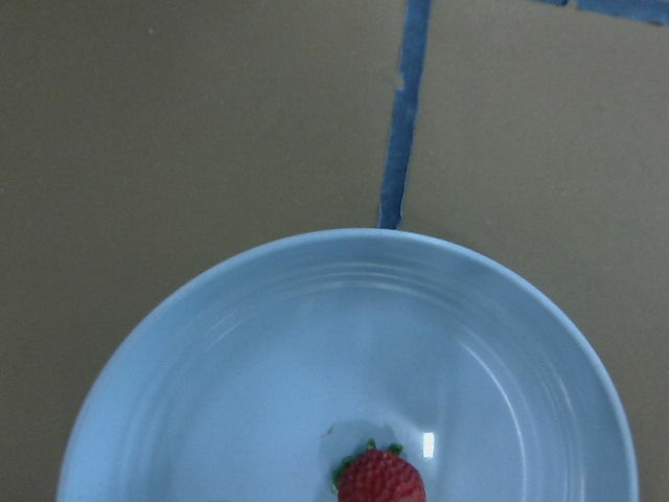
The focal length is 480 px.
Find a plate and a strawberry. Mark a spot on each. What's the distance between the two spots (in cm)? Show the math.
Plate: at (321, 342), depth ~ 18.3 cm
Strawberry: at (372, 476), depth ~ 18.0 cm
Offset in the image plane ~ 5.3 cm
Depth offset = 18.3 - 18.0 = 0.3 cm
Total distance = sqrt(offset in the image plane**2 + depth offset**2) = sqrt(5.3**2 + 0.3**2) = 5.3 cm
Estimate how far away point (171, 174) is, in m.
0.181
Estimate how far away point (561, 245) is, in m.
0.193
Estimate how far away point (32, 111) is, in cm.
17.6
